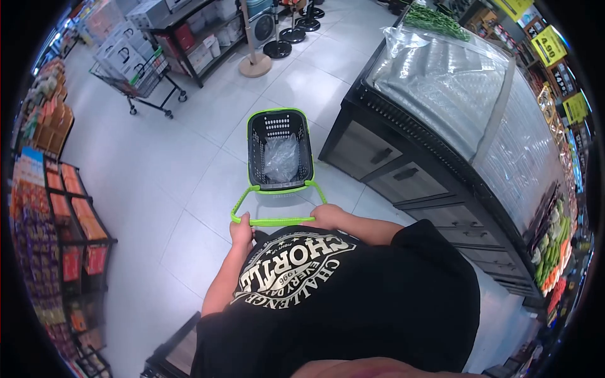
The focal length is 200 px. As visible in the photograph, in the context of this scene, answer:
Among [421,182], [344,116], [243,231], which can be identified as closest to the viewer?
[243,231]

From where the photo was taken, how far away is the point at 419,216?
1.310m

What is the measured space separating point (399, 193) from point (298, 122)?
82.7 centimetres

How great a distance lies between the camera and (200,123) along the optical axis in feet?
4.821

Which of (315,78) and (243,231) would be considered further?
(315,78)

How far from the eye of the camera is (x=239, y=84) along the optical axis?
5.097ft

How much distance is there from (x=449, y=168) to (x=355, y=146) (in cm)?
52.0

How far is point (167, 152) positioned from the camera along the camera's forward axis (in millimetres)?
1338

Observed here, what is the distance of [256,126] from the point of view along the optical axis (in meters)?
1.146

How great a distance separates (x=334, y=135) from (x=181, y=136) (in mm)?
1266

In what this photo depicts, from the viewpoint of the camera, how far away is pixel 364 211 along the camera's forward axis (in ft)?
4.864

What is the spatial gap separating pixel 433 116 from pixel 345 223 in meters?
0.594

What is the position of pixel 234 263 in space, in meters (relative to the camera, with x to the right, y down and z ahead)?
(-0.184, 0.202, 0.463)

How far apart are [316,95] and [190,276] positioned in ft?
6.312

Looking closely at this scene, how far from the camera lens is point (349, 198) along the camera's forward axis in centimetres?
146.4

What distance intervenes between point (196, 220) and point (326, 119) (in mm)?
1332

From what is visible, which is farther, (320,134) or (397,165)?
(320,134)

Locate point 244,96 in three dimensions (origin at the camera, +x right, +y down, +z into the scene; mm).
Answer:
(-545, -816, 1562)

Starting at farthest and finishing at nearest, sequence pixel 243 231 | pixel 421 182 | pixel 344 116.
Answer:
pixel 421 182
pixel 344 116
pixel 243 231

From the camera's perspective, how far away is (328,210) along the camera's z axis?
576mm

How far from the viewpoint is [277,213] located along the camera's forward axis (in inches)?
56.65

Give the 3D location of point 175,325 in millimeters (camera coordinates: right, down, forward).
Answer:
(-1345, 1452, 1289)

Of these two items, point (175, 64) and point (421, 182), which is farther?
point (175, 64)
